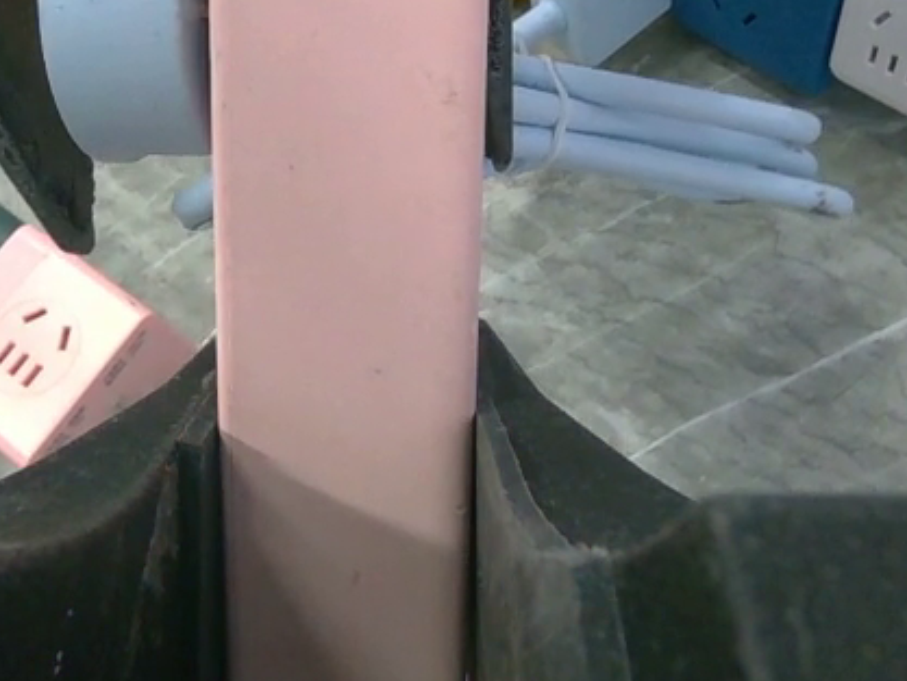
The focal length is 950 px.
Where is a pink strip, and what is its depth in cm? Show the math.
Pixel: (342, 138)
Opposite edges: (216, 224), (479, 224)
Apparent span = 479 − 216 = 263 px
True span ≈ 2.6 cm
Depth = focal length × true span / apparent span = 950 × 2.6 / 263 = 9.4 cm
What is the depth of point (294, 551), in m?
0.099
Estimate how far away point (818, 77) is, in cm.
31.3
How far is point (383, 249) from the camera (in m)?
0.093
